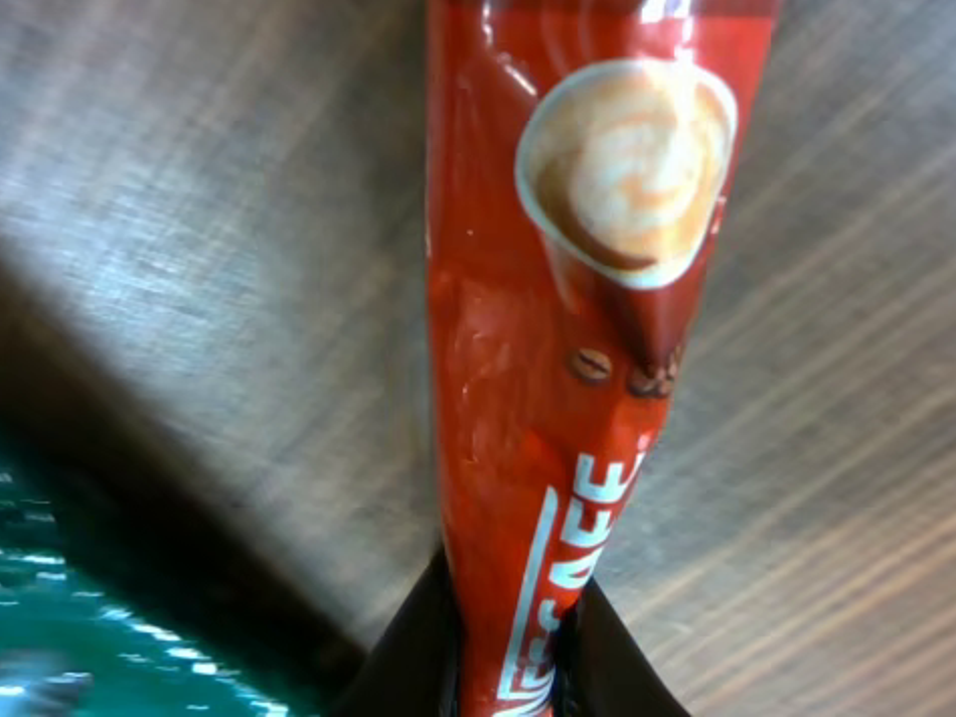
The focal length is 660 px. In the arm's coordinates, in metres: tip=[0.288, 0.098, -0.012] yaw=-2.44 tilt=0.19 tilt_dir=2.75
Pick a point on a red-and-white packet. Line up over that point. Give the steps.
Red-and-white packet: pixel (590, 83)
Where the gripper would land: (503, 570)
Gap right in the image ≈ 0.005 m
Gap up in the image ≈ 0.071 m
Image right, in the arm's axes = (cos(yaw), sin(yaw)) = (cos(-2.44), sin(-2.44)) = (-0.764, -0.645)
Image up, in the arm's axes = (-sin(yaw), cos(yaw)) = (0.645, -0.764)
Move = gap right · image right + gap up · image up = 0.005 · (-0.764, -0.645) + 0.071 · (0.645, -0.764) = (0.042, -0.057) m
Goal = tip + move = (0.288, 0.098) + (0.042, -0.057) = (0.330, 0.041) m
Distance to move = √(0.042² + (-0.057)²) = 0.071 m
Lined up before the move (within 0.02 m)? 0.071 ≥ 0.02, so no
